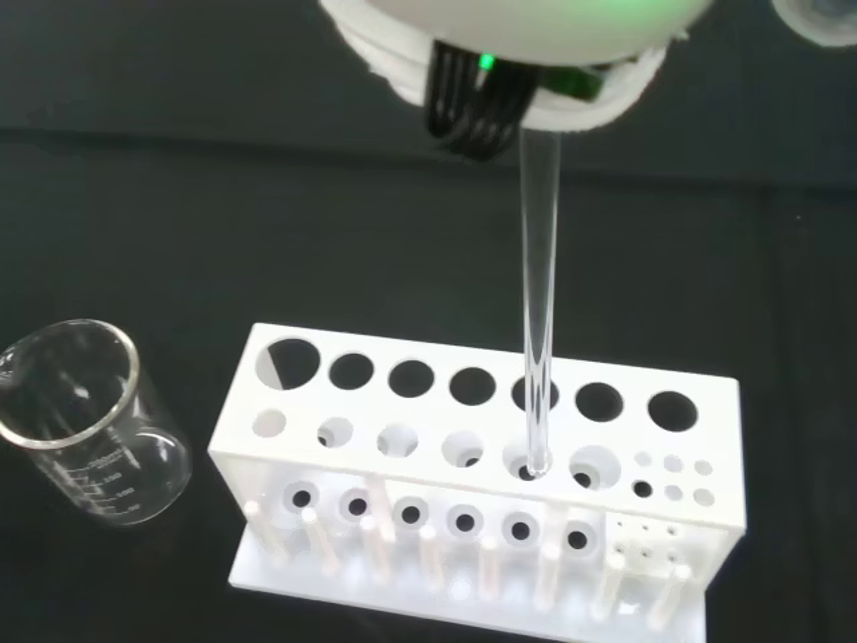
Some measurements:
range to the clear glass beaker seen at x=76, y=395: 427 mm.
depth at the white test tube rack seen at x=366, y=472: 356 mm.
